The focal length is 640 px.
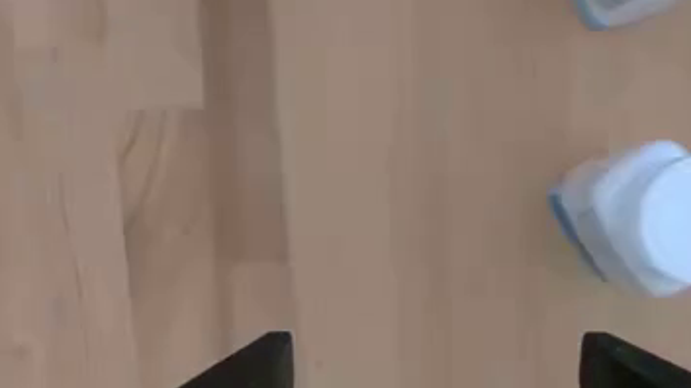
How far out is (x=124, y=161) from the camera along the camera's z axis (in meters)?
0.32

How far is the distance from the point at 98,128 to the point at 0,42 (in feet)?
0.21

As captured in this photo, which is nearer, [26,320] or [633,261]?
[633,261]

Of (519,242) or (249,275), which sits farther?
(249,275)

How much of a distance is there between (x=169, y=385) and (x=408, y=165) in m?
0.17

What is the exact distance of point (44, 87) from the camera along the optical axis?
323mm

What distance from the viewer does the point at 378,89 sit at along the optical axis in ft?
0.90

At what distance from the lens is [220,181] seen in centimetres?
31.8

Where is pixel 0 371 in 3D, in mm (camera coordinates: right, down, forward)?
(-172, 89, 320)

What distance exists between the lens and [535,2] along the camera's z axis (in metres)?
0.27

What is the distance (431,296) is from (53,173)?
0.20 meters

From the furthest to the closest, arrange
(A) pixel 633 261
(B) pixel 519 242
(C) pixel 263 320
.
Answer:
(C) pixel 263 320
(B) pixel 519 242
(A) pixel 633 261

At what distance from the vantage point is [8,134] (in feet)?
1.06

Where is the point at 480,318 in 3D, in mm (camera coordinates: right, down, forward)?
(59, 54, 267)

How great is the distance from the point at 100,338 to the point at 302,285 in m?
0.12

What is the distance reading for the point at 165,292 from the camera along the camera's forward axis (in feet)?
1.04

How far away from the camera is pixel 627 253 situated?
0.20 m

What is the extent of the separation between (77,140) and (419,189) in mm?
173

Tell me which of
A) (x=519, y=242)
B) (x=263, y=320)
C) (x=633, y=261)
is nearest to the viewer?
(x=633, y=261)

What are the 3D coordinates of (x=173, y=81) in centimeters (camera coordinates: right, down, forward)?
(-8.4, -5.4, 32.0)

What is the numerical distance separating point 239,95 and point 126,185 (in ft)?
0.23

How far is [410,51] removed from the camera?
0.27 metres
